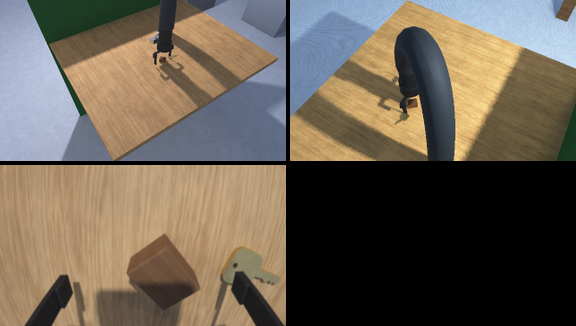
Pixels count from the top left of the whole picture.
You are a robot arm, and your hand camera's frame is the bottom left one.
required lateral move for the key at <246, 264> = Right.
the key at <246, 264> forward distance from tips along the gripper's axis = 9 millimetres.
